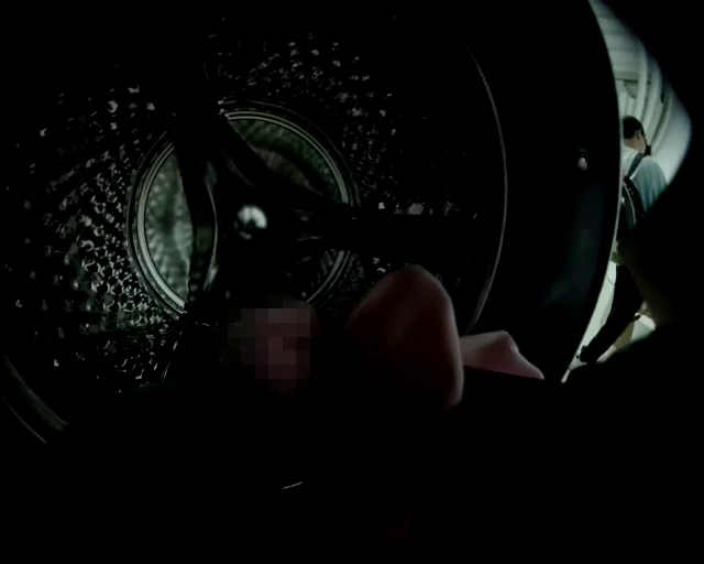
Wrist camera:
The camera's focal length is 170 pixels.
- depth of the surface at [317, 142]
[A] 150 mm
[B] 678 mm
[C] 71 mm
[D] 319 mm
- D
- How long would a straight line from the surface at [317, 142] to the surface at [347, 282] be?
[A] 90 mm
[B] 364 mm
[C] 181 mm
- B
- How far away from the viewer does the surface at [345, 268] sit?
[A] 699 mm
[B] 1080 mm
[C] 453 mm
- C
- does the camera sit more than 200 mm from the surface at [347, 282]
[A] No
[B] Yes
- B
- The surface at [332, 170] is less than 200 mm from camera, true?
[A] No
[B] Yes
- A
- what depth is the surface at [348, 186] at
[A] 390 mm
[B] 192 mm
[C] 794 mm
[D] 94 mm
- A
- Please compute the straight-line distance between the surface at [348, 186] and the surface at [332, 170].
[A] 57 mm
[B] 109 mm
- A
